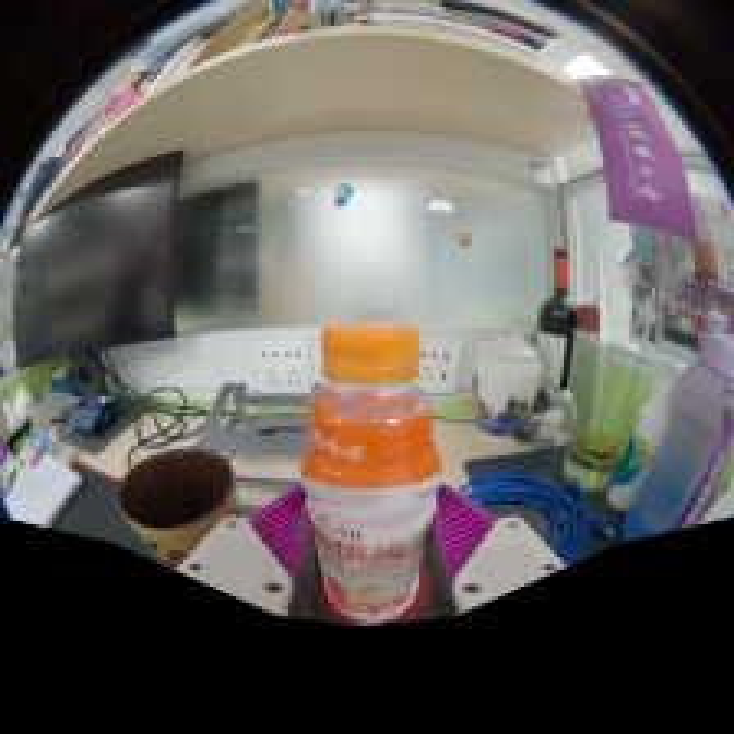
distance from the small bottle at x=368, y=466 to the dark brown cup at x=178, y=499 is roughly 186 mm
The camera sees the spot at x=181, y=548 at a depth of 103 mm.
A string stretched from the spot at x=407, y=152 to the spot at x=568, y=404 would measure 430 mm.
